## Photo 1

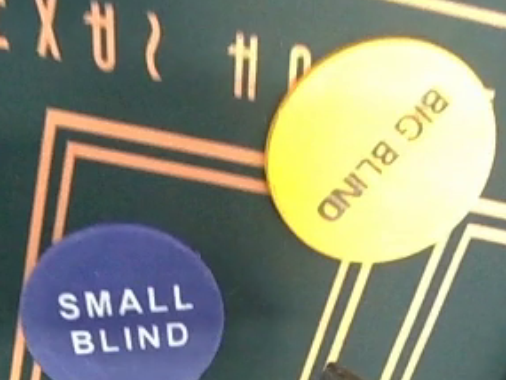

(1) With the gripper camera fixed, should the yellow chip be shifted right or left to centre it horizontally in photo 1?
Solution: Left
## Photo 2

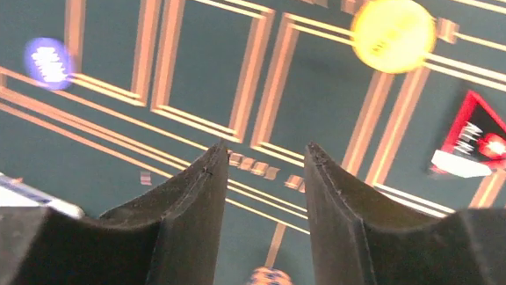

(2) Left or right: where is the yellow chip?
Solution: Right
